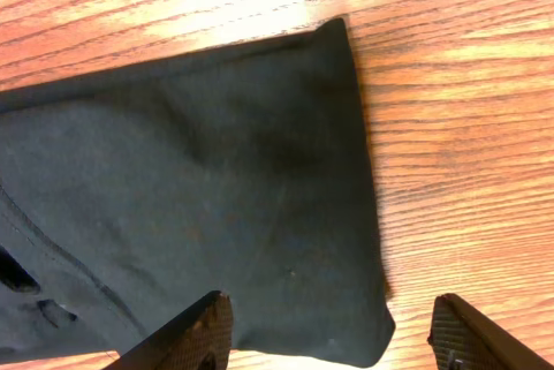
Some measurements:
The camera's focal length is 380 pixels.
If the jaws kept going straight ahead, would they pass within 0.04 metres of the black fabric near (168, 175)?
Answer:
no
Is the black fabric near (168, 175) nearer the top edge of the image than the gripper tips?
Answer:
yes
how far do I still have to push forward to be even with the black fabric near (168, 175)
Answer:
9.9 centimetres
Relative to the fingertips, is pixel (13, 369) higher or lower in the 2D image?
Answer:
lower
